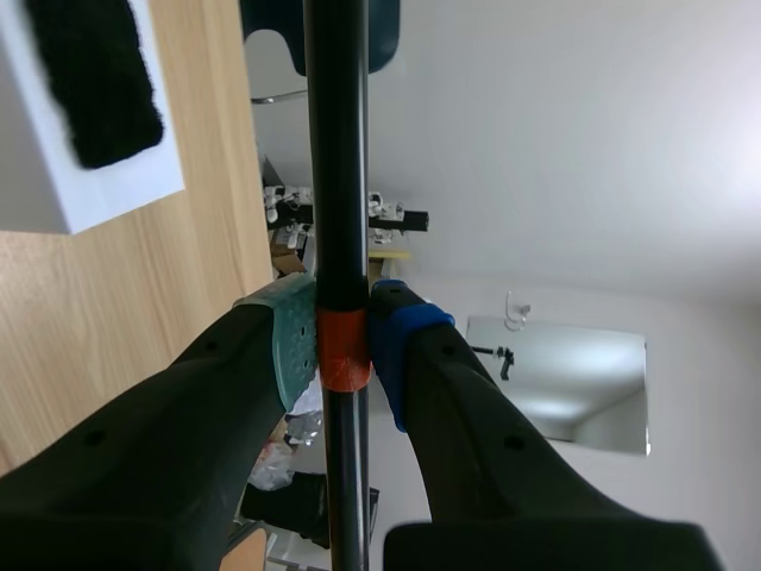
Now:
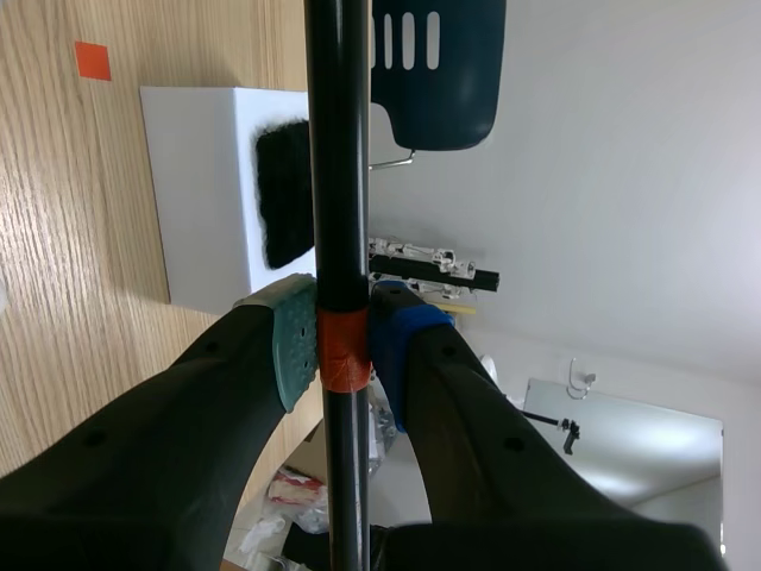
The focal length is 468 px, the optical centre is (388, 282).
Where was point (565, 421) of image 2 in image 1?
[500, 349]
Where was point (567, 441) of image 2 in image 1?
[503, 368]
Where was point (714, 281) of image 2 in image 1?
[631, 202]
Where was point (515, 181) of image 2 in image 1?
[434, 114]
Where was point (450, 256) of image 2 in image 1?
[376, 198]
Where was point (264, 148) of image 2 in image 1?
[38, 6]
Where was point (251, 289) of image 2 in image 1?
[59, 194]
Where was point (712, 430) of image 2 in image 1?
[637, 345]
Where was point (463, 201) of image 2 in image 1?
[384, 140]
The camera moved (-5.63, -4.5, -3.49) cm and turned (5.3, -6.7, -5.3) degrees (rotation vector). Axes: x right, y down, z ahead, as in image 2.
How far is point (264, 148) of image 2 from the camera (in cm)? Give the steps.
Same point in image 1: (38, 6)
Lens distortion: small
Without the rotation = (38, 6) rotated by (-5.3, 6.7, 5.3) degrees = (152, 53)
Disparity in x = 152 - 264 = -112 px
Pixels from centre = 152 - 388 = -236 px
Depth = (focal length × move right - pixels from centre × move ahead) / disparity = (468 × (-5.63) - (-236) × (-3.49)) / (-112) = (-2634.84 - 823.64) / (-112) = -3458.48 / (-112) = 30.9 cm
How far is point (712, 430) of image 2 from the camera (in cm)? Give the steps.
Same point in image 1: (637, 345)
Lens distortion: small
Without the rotation = (637, 345) rotated by (-5.3, 6.7, 5.3) degrees = (708, 424)
Disparity in y = 424 - 430 = -6 px, too small to triangulate
Estimated depth ≈ 213.6 cm
